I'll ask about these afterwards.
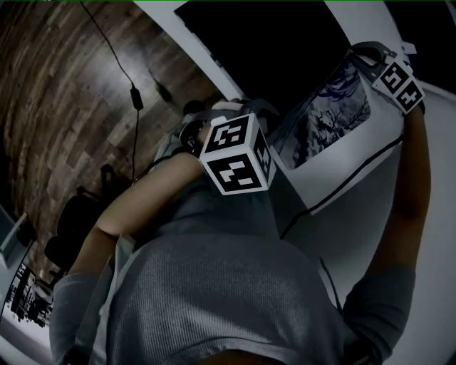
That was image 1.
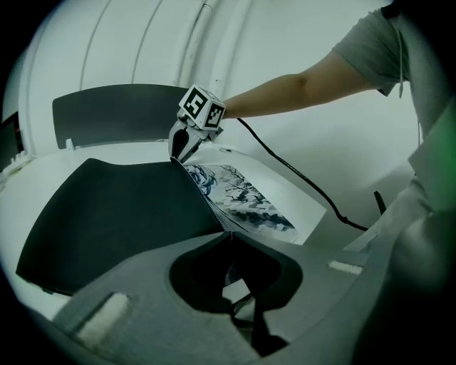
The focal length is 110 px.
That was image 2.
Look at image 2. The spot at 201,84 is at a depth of 0.486 meters.
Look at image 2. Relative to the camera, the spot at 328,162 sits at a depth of 0.418 meters.
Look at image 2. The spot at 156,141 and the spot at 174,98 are 0.207 meters apart.
